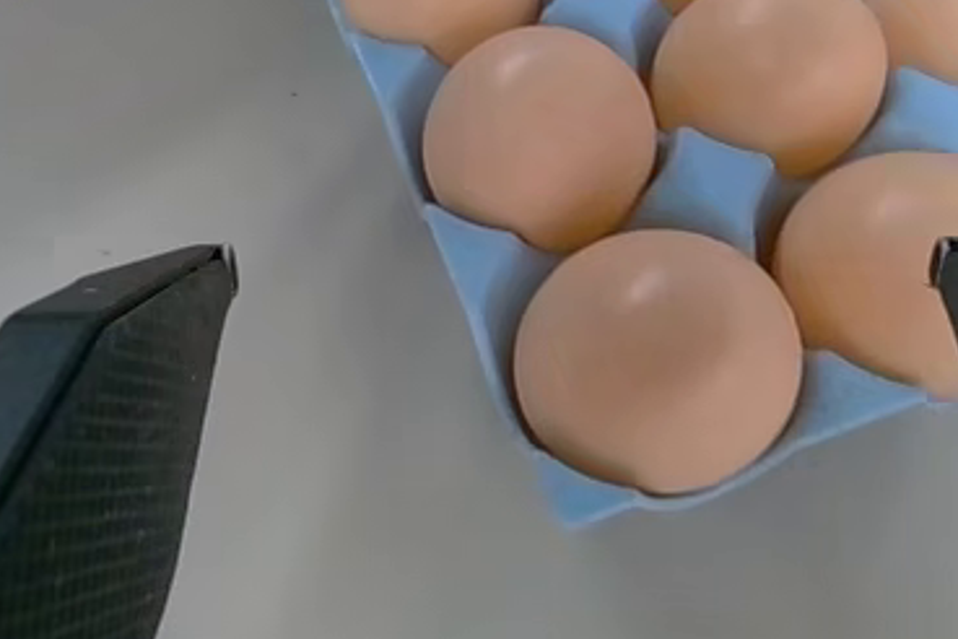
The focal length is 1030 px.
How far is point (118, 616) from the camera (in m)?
0.074
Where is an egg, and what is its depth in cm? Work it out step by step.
Pixel: (660, 344)
Endpoints: (523, 324), (796, 396)
Size in pixels = √((796 − 523)² + (396 − 324)²) = 282 px
Actual size ≈ 4.3 cm
Distance = focal length × actual size / size in pixels = 1030 × 4.3 / 282 = 15.7 cm
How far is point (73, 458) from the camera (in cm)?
6.7
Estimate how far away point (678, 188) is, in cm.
18.2
